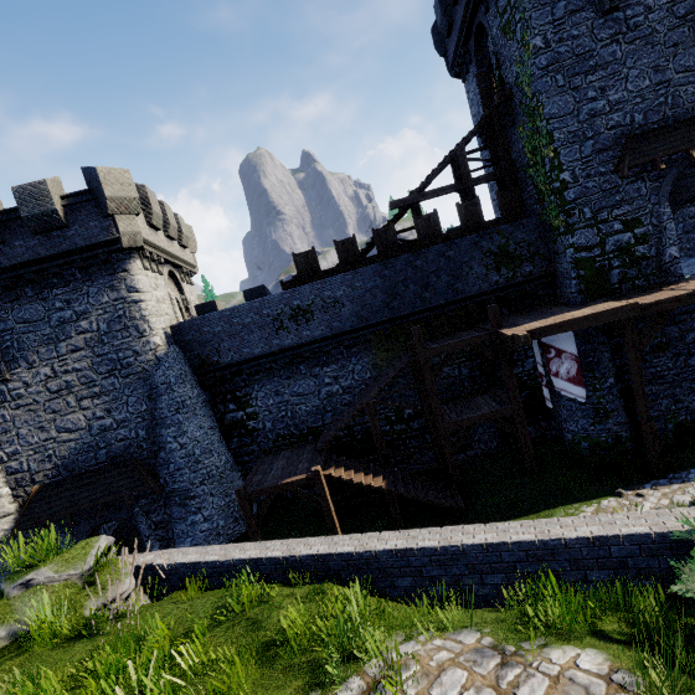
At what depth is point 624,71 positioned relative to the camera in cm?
1471

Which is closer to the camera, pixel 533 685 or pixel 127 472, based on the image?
pixel 533 685

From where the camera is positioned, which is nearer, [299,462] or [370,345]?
[299,462]

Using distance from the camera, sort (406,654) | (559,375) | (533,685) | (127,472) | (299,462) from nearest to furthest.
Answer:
(533,685) → (406,654) → (559,375) → (299,462) → (127,472)

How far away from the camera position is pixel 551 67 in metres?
15.0

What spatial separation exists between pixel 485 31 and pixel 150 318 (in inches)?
833

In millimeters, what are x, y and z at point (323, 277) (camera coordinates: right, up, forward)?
(-1170, 3384, 19301)

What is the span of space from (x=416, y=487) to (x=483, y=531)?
9164 mm

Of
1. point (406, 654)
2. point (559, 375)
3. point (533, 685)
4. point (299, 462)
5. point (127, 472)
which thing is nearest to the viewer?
point (533, 685)

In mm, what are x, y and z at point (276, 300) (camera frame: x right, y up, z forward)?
(-3329, 2160, 18565)

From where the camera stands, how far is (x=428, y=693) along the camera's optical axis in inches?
163

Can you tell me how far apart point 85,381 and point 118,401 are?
1604 millimetres

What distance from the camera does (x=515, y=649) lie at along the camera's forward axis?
4437mm

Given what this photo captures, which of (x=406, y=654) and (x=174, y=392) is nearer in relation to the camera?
(x=406, y=654)

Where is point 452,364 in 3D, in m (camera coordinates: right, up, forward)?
(5.04, -0.82, 19.10)

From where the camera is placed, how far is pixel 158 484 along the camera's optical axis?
702 inches

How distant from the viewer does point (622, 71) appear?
14720 mm

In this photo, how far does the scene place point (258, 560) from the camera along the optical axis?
7.63 m

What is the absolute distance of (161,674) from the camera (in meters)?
4.88

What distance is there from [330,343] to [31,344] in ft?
41.8

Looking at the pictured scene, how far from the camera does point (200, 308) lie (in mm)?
23067

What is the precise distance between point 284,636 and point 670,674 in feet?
14.4

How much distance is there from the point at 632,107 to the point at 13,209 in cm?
2413
